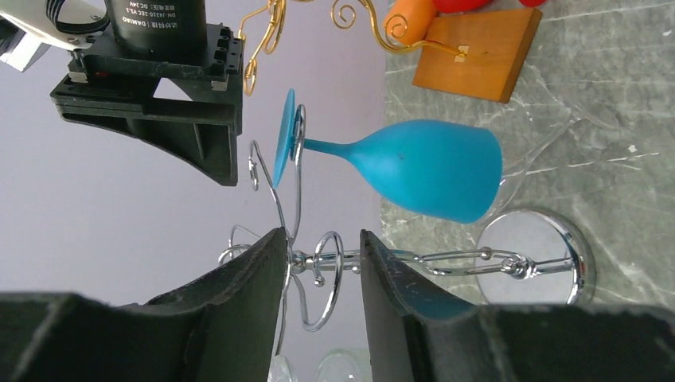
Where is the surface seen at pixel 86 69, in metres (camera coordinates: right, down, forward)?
(-0.146, -0.072, 0.198)

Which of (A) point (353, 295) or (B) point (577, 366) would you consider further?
(A) point (353, 295)

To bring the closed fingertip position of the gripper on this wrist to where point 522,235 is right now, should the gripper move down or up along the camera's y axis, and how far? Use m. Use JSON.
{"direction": "down", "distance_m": 0.035}

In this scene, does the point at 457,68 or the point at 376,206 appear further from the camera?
the point at 376,206

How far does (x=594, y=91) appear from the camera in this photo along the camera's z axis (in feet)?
1.241

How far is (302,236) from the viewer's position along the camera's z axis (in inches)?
26.23

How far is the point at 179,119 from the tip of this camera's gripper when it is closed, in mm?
130

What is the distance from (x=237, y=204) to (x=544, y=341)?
61.9 cm

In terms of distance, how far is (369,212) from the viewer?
73.0cm

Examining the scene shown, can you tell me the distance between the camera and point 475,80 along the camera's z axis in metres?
0.509

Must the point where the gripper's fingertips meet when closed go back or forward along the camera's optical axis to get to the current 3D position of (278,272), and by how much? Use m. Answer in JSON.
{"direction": "back", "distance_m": 0.026}

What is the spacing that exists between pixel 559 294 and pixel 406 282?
0.387 meters

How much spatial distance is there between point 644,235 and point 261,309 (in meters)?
0.391

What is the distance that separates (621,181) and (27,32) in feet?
1.668

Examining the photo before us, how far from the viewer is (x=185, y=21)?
0.672 feet

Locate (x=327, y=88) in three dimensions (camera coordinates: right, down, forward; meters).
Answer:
(-0.019, -0.217, 0.713)

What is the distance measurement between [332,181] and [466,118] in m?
0.283

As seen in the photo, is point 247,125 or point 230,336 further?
point 247,125

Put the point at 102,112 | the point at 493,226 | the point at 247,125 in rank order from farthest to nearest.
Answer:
the point at 247,125 > the point at 493,226 > the point at 102,112

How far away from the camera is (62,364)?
3.2 centimetres

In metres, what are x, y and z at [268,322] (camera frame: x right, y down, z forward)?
(-0.021, 0.041, 0.108)

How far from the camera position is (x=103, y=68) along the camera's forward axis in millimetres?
202

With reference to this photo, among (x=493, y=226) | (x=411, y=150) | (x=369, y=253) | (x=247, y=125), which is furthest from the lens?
(x=247, y=125)

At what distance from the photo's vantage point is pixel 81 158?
0.522 metres

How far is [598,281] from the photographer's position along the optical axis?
0.356 meters

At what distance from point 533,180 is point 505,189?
42mm

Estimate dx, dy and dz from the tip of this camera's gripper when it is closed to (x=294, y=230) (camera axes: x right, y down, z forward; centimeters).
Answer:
(-7.1, 5.0, 47.3)
